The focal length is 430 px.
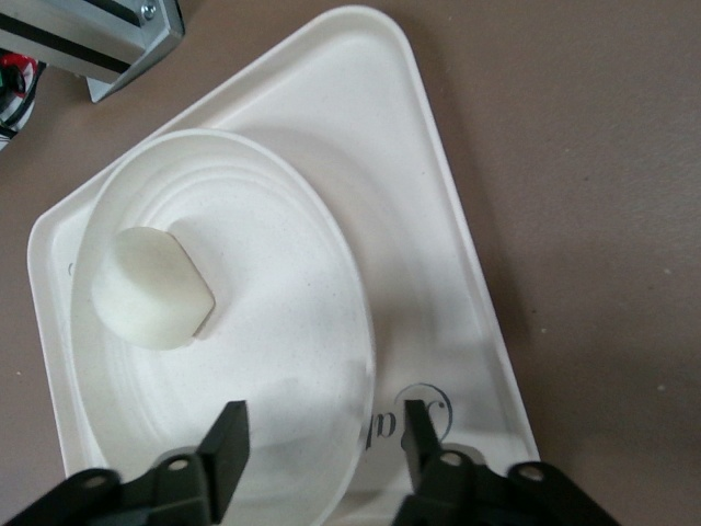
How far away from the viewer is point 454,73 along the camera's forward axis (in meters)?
0.163

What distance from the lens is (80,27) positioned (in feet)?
0.684

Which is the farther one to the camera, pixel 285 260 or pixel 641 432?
pixel 285 260

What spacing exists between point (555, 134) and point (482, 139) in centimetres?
2.5

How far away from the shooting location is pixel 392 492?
0.176 m

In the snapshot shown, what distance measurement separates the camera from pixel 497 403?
15.5 centimetres

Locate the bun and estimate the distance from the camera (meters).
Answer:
[150,287], 0.200 meters

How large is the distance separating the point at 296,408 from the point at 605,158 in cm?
16.2

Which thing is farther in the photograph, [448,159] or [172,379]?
[172,379]

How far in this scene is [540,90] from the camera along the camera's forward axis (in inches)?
5.83

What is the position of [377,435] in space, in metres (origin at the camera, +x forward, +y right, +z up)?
(0.179, 0.010, -0.073)

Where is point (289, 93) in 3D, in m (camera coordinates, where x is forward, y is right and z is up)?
(0.195, -0.029, 0.079)

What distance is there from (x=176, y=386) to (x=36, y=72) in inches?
10.18

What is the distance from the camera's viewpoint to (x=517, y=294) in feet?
0.505

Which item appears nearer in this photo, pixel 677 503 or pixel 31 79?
pixel 677 503

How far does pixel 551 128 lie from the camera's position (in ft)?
0.482

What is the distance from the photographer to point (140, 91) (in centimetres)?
25.4

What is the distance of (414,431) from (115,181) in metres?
0.193
